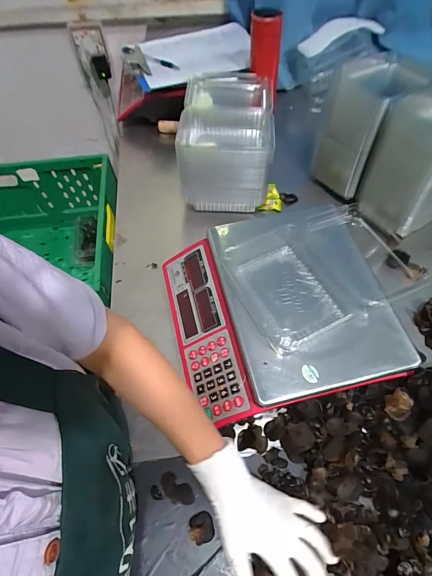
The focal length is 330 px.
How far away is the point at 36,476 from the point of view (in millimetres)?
202

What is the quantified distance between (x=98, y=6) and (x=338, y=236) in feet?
2.84

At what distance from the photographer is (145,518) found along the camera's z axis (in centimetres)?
40.5

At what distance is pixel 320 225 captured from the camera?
52.3cm

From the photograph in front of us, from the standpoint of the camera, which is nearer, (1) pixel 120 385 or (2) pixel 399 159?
(1) pixel 120 385

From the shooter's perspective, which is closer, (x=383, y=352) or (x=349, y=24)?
(x=383, y=352)

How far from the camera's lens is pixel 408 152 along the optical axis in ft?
2.02

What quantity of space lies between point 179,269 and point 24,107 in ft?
2.95

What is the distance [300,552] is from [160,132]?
90.2 cm

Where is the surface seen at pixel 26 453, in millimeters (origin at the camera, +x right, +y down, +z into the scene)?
(-118, 104, 199)

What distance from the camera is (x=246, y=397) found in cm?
41.8

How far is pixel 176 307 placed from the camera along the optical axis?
0.54 m

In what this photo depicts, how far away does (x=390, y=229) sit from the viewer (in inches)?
25.43

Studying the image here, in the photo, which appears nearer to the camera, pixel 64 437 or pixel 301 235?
pixel 64 437

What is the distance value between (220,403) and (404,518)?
0.877ft

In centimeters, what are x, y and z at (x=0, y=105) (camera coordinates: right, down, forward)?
(-64.8, -54.2, 107.9)

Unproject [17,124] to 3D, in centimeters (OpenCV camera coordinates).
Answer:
(-62.8, -50.9, 112.8)

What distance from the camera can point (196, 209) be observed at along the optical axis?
0.71 meters

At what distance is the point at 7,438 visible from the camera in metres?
0.19

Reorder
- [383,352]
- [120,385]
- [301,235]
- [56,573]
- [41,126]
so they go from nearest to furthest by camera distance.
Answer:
[56,573]
[120,385]
[383,352]
[301,235]
[41,126]

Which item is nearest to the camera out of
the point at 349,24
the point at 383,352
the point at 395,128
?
the point at 383,352

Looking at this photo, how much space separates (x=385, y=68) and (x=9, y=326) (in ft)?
2.57

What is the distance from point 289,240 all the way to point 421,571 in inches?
17.72
